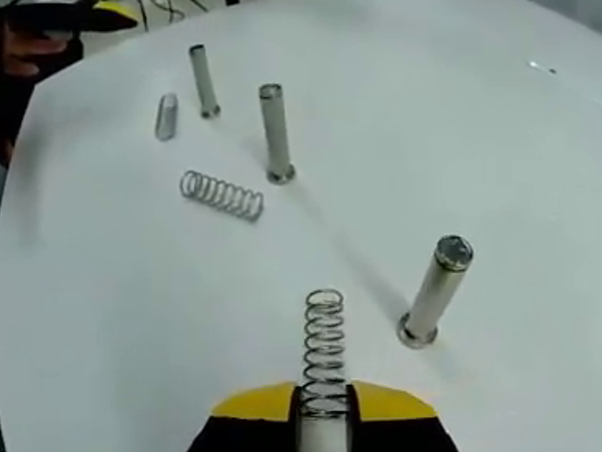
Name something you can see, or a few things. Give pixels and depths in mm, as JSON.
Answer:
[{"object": "counter", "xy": [563, 143], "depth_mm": 217}]

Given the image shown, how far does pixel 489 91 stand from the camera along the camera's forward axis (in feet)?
0.898

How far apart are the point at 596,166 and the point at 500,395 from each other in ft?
0.690

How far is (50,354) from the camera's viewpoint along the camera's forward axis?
0.133 metres

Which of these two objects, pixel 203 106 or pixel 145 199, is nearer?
pixel 145 199

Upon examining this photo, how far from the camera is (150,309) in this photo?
14.9 centimetres

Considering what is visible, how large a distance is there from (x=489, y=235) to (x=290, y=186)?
0.370 ft

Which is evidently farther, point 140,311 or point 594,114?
point 594,114

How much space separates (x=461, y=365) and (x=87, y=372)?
6.39 inches

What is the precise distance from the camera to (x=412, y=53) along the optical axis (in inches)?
13.13

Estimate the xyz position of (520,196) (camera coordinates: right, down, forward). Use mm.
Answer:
(132, -19, 180)

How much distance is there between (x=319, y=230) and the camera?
0.173m

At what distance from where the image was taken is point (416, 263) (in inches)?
6.13

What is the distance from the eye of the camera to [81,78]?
1.304 ft

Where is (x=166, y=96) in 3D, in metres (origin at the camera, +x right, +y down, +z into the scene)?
(-0.114, -0.111, 0.267)

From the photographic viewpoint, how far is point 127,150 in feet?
0.796

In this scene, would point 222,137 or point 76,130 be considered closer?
point 222,137

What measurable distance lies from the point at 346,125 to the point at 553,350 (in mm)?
190
